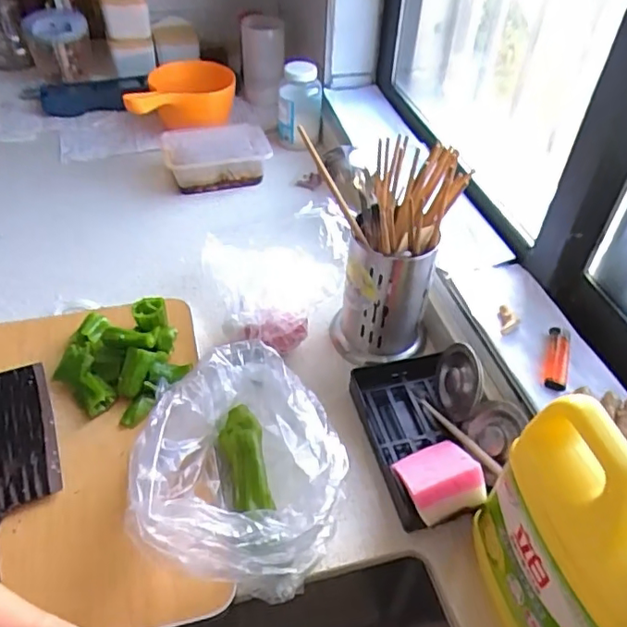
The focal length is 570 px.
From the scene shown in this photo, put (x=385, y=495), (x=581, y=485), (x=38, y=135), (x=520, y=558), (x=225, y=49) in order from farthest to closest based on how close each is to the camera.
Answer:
(x=225, y=49), (x=38, y=135), (x=385, y=495), (x=520, y=558), (x=581, y=485)

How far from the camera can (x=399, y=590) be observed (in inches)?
24.39

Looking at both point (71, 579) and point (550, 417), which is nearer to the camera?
point (550, 417)

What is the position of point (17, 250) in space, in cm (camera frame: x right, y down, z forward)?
(-53.2, -11.4, 102.9)

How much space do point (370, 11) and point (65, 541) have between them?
1058 mm

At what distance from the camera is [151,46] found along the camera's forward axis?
3.742 ft

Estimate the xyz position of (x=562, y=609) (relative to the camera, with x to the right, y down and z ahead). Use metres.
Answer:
(0.174, 0.207, 0.401)

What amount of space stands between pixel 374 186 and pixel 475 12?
732mm

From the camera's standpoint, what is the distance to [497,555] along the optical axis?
19.07 inches

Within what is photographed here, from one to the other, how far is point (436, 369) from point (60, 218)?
29.05 inches

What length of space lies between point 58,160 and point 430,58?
74.1 centimetres

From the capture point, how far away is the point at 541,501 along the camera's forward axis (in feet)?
1.36

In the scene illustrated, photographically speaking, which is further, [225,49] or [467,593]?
[225,49]

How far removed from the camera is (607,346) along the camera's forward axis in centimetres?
75.5

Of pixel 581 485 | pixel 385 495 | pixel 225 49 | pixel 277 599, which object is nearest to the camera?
pixel 581 485

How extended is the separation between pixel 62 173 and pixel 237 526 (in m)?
0.83

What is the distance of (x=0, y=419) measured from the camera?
24.08 inches

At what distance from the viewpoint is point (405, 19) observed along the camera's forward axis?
1027 millimetres

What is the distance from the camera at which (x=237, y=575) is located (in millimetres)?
477

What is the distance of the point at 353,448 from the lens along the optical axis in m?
0.62

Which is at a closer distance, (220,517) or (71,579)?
(220,517)

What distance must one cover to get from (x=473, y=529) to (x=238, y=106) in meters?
0.89

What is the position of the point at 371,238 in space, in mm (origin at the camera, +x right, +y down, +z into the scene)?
(68, -89, 678)
